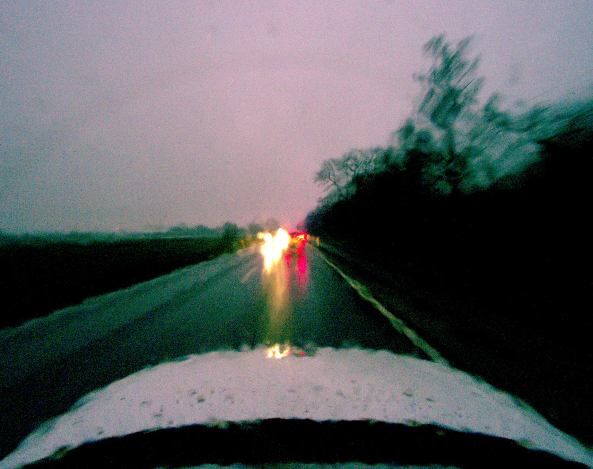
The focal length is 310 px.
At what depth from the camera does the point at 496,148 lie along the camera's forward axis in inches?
676

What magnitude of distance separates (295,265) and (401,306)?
17.4 metres

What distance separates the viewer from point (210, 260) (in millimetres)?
18504

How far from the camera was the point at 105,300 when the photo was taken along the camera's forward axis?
324 inches

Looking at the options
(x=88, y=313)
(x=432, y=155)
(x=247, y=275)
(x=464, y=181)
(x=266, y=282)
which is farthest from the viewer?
(x=432, y=155)

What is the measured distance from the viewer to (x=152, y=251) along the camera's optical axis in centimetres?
4536

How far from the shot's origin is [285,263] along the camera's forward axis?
23.8m

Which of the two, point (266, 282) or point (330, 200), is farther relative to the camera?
point (330, 200)

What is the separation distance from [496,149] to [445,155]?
101 inches

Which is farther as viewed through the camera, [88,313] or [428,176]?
[428,176]

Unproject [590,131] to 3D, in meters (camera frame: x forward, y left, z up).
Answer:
(10.47, -9.75, 3.37)

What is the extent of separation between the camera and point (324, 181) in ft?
132

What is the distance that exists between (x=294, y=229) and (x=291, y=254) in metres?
1.88

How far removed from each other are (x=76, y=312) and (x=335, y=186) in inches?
1409

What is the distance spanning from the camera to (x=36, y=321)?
19.7ft

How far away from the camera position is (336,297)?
7.22 m

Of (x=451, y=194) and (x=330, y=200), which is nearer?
(x=451, y=194)

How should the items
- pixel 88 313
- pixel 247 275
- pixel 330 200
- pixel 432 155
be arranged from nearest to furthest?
pixel 88 313 < pixel 247 275 < pixel 432 155 < pixel 330 200

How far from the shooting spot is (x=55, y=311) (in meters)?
7.15

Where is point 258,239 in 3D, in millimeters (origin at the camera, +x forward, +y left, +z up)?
(50157, 6142, -856)

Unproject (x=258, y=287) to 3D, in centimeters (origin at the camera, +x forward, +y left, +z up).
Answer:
(845, 104, -141)

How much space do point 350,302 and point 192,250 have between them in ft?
129

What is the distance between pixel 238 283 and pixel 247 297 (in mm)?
2099
